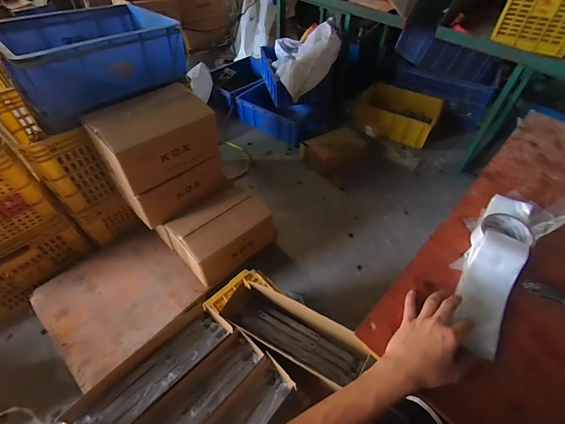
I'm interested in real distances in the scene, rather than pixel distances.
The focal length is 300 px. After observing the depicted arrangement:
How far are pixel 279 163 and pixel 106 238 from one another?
0.982 metres

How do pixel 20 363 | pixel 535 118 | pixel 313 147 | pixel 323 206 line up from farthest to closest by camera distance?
pixel 313 147, pixel 323 206, pixel 20 363, pixel 535 118

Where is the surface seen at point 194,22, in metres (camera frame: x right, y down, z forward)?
(-0.609, -1.308, 2.053)

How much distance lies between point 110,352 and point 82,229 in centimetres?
47.6

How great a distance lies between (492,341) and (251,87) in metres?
1.882

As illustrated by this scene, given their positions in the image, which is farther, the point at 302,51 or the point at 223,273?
the point at 302,51

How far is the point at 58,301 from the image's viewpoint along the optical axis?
1048 mm

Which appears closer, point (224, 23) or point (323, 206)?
point (323, 206)

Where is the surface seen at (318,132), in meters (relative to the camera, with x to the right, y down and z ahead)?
(0.230, -0.510, 1.908)

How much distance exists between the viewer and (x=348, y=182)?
5.417 ft

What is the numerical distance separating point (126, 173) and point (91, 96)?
0.879 ft

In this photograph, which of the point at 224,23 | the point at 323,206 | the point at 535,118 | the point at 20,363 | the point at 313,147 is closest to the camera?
the point at 535,118

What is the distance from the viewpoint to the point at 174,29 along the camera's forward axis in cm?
93.6

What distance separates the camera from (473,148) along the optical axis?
158.7 centimetres

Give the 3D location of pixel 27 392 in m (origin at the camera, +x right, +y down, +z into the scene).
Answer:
(-0.844, 0.599, 0.985)

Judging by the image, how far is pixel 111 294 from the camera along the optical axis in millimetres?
1069

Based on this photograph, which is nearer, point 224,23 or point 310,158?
point 310,158

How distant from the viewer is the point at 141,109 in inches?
37.44

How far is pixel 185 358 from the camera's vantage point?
64.5cm

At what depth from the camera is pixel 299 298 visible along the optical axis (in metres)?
1.213

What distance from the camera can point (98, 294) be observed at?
3.500ft

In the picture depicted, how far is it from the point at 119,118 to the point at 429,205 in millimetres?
1476

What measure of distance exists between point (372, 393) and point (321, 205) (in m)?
1.181
